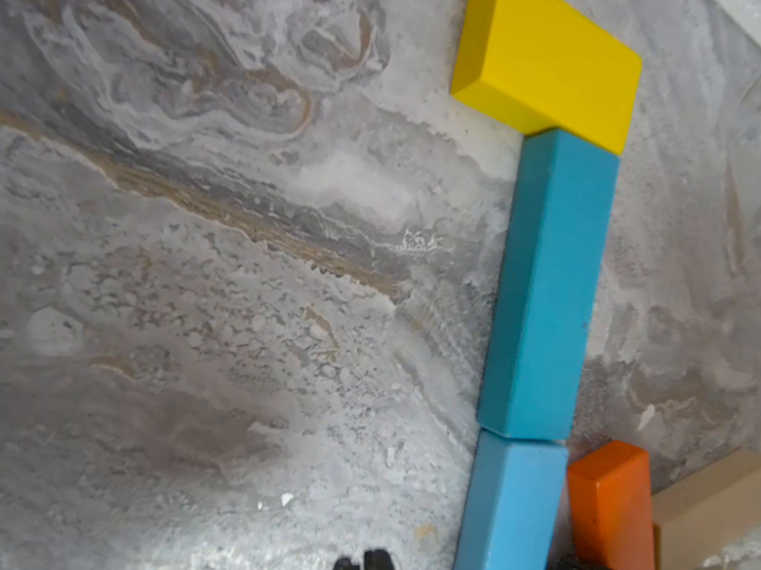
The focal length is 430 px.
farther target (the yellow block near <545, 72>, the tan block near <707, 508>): the tan block
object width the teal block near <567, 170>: 3.2 centimetres
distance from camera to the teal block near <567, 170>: 13.0 centimetres
